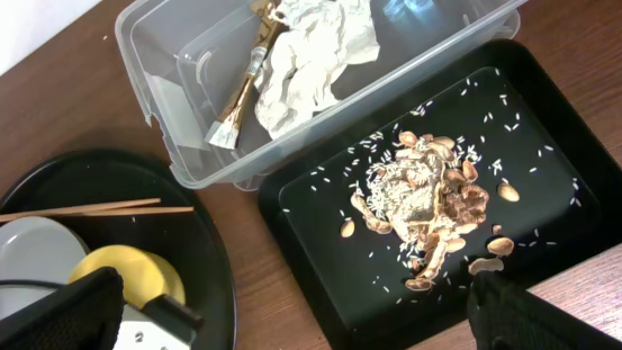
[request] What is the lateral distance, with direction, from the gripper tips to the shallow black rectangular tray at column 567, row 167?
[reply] right 24 cm
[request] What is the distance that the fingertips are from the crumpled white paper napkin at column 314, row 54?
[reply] 29 cm
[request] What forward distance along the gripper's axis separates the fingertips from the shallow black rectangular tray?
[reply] 22 cm
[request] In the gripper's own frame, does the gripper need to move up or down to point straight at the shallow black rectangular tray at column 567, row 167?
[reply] down
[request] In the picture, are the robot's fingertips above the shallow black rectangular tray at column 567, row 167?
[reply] no
